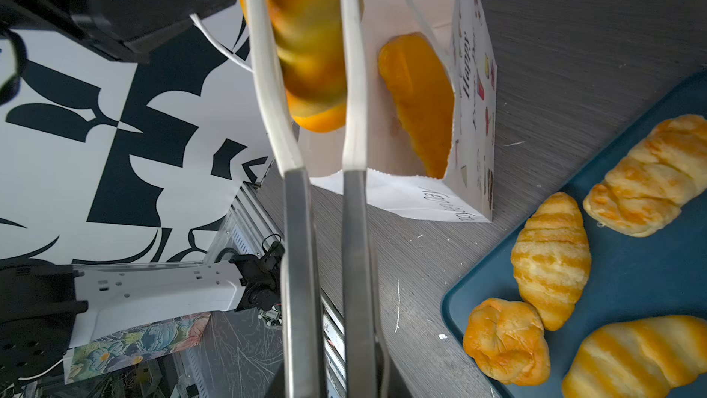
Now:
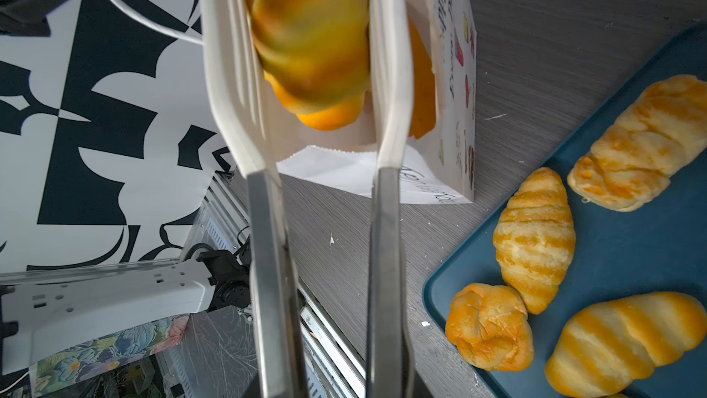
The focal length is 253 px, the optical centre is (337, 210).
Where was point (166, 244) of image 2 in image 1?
[192, 248]
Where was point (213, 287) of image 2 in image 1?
[243, 288]
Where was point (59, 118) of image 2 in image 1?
[117, 129]
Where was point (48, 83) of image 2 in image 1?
[113, 99]
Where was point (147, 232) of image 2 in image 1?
[177, 235]
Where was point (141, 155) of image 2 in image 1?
[180, 164]
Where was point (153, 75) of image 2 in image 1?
[199, 94]
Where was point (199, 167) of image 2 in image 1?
[229, 177]
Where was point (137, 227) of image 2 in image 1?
[169, 230]
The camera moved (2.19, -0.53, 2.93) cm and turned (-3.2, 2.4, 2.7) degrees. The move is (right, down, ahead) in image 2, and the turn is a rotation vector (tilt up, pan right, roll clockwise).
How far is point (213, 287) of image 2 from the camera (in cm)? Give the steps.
Match in image 1: (243, 288)
Lens distortion: small
Without the rotation = (243, 288) rotated by (3.2, -2.4, -2.7) degrees = (236, 278)
Parallax in x = 236 − 213 = 23 px
Pixels from centre = 236 − 337 = -101 px
Depth = (focal length × move right − pixels from centre × move ahead) ÷ parallax = (253 × 2.19 − (-101) × 2.93) ÷ 23 = (554.07 − (-295.93)) ÷ 23 = 850 ÷ 23 = 37.0 cm
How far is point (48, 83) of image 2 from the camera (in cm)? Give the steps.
Match in image 1: (113, 99)
Lens distortion: small
Without the rotation = (113, 99) rotated by (3.2, -2.4, -2.7) degrees = (81, 89)
Parallax in x = 81 − 48 = 33 px
Pixels from centre = 81 − 337 = -256 px
Depth = (focal length × move right − pixels from centre × move ahead) ÷ parallax = (253 × 2.19 − (-256) × 2.93) ÷ 33 = (554.07 − (-750.08)) ÷ 33 = 1304.15 ÷ 33 = 39.5 cm
